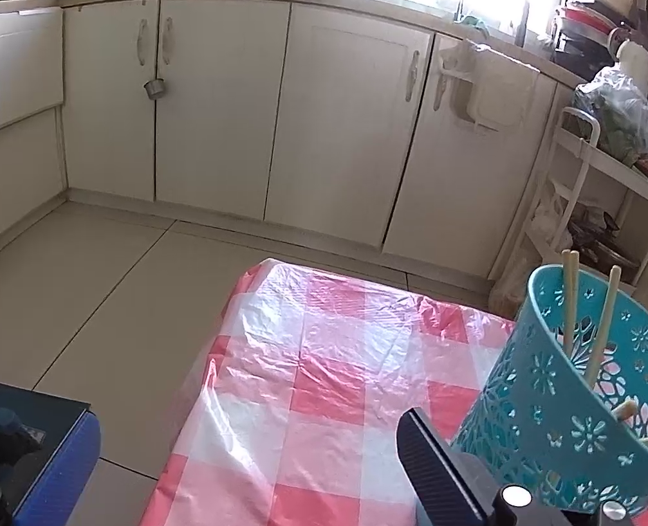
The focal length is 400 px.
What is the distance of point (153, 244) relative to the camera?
3.891 feet

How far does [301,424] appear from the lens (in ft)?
0.843

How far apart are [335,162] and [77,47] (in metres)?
0.932

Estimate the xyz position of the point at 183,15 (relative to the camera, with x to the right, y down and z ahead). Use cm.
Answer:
(-36.1, -73.7, 94.1)

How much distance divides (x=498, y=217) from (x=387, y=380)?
1059 mm

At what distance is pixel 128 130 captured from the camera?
1.149m

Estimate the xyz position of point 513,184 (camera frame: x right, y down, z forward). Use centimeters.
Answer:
(60.1, -25.4, 113.3)

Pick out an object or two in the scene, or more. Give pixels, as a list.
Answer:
- white rack (591, 208)
- basket (591, 401)

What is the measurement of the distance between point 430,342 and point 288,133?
0.915 meters

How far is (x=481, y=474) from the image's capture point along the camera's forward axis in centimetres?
7.9

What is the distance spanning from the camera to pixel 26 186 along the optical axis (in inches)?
41.07

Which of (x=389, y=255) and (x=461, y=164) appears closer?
(x=461, y=164)

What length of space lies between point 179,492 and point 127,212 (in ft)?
4.371

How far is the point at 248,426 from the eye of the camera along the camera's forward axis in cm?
24.5

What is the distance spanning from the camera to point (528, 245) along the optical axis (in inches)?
42.22

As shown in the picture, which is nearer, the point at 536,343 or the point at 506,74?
the point at 536,343

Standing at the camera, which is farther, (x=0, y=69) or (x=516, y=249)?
(x=516, y=249)

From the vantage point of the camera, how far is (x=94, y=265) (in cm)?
103.9
